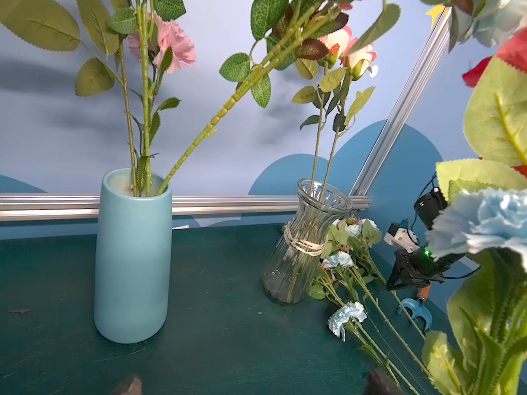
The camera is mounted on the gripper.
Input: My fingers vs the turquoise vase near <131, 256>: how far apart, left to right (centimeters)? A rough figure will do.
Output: In the left-right direction, the turquoise vase near <131, 256> is displaced from the claw by 13 centimeters left.
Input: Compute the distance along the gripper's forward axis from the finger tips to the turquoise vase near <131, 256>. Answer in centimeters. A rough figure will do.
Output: The approach-axis offset between the TCP and the turquoise vase near <131, 256> is 18 centimeters.
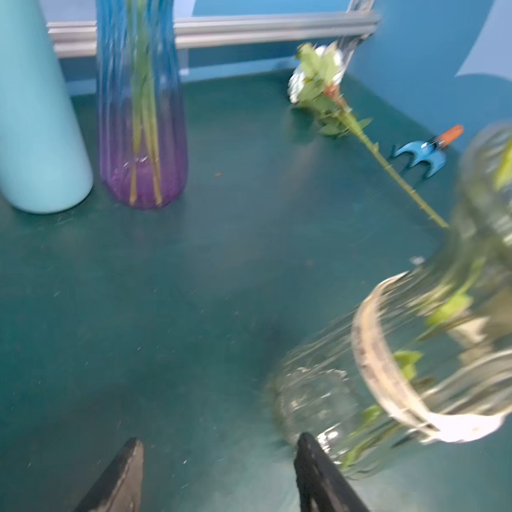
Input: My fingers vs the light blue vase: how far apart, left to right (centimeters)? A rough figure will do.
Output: In the left-right direction, the light blue vase is displaced from the claw by 17 centimeters left.
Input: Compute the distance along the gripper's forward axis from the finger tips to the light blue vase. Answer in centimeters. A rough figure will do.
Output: The approach-axis offset between the TCP and the light blue vase is 20 centimeters.
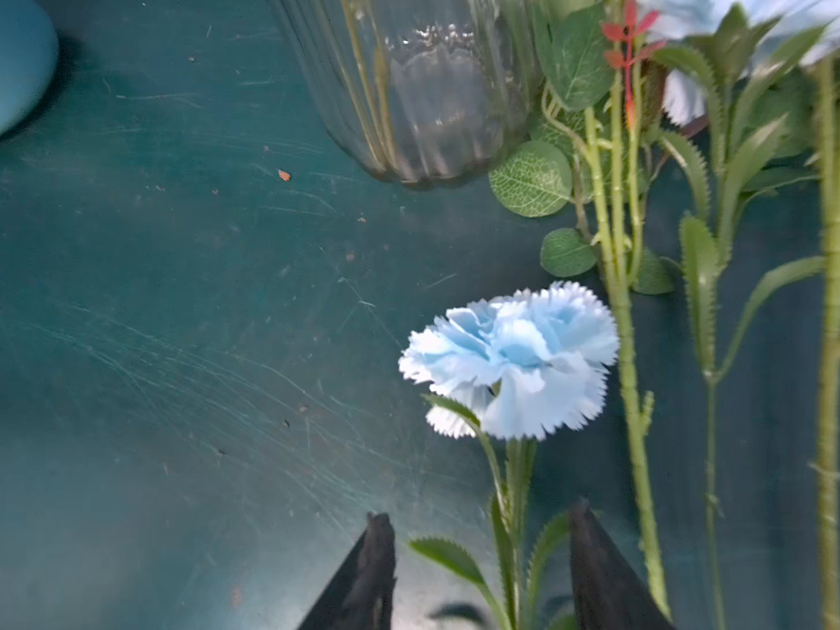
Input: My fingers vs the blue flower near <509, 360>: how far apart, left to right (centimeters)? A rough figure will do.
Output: In the left-right direction, the blue flower near <509, 360> is displaced from the claw by 1 centimeter right.
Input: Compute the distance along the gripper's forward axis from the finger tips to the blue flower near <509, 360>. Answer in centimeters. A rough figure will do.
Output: The approach-axis offset between the TCP and the blue flower near <509, 360> is 4 centimeters.
